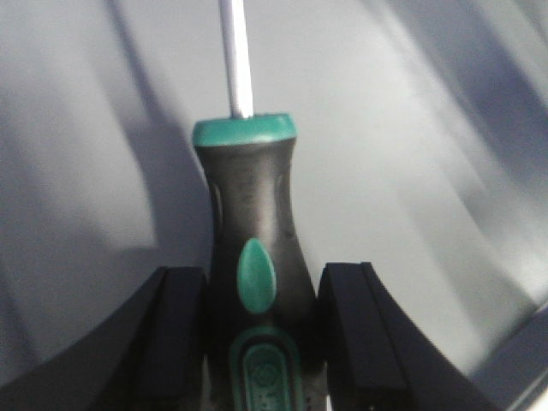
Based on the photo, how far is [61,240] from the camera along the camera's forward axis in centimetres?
14.3

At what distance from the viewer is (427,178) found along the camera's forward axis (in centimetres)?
19.4

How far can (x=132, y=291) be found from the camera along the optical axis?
145 mm

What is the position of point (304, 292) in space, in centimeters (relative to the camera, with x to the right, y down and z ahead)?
(1.0, 2.5, 10.0)

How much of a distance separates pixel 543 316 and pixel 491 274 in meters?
0.03

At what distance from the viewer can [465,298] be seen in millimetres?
179

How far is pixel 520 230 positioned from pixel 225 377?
0.524ft

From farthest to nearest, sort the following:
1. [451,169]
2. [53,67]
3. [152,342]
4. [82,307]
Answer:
1. [451,169]
2. [53,67]
3. [82,307]
4. [152,342]

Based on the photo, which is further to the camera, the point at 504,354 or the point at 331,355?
the point at 504,354

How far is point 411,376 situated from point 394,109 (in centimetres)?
14.3

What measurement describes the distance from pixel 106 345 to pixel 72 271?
0.248 ft

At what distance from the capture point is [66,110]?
16.0 centimetres

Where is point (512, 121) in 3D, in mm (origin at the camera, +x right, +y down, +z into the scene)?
(96, -25, 164)

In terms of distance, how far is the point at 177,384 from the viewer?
0.07m

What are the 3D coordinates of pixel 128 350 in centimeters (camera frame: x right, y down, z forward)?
(-2.4, 2.9, 7.4)

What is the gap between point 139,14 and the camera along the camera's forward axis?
183 millimetres

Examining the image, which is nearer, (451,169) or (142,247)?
(142,247)

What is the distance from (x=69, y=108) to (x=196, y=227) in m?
0.07

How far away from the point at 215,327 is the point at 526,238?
0.544 feet

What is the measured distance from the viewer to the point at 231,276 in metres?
0.10

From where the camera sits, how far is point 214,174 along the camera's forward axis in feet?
0.32

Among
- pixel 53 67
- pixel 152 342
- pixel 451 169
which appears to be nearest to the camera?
pixel 152 342
